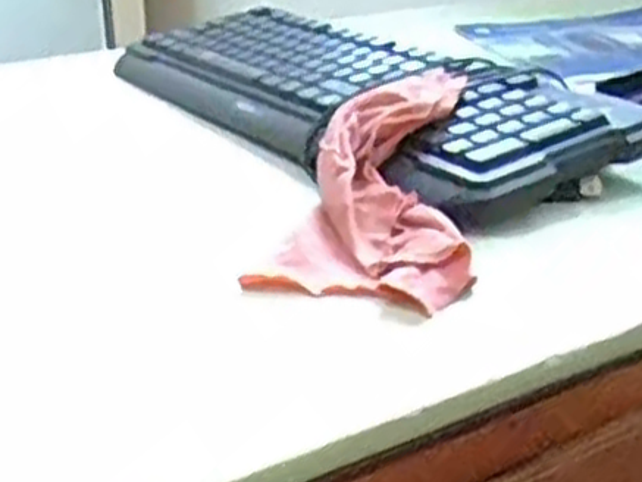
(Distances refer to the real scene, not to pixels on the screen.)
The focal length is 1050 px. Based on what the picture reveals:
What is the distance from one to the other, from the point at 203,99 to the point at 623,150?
292mm

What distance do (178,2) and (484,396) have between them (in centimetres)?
175.6

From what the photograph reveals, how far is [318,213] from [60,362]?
0.150 m

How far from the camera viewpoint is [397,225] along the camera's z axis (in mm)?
520

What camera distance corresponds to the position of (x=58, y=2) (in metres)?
1.877

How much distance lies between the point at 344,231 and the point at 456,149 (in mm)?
85

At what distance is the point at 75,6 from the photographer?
6.203 feet

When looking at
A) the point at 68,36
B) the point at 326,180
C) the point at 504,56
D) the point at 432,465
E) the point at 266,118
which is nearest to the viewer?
the point at 432,465

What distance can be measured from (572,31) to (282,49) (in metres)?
0.329

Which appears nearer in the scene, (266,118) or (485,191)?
(485,191)

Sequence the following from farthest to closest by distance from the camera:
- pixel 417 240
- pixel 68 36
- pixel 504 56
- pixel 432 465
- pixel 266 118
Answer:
1. pixel 68 36
2. pixel 504 56
3. pixel 266 118
4. pixel 417 240
5. pixel 432 465

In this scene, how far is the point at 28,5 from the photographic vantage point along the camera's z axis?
1.870 m

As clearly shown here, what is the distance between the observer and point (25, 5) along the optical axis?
6.132 ft

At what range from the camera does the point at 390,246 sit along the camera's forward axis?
506 millimetres

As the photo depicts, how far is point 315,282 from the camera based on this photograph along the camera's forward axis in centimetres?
48.0

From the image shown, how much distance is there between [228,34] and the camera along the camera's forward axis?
841 mm

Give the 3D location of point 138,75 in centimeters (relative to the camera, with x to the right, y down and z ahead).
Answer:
(-13.7, -12.5, 79.9)

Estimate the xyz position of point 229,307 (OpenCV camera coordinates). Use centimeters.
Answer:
(-4.1, 3.0, 47.1)

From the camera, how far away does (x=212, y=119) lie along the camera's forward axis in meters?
0.694

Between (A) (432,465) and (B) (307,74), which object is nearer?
(A) (432,465)

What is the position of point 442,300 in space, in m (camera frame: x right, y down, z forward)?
(0.054, 0.026, 0.460)

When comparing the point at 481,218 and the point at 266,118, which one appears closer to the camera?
the point at 481,218

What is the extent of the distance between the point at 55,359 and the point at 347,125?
0.204m
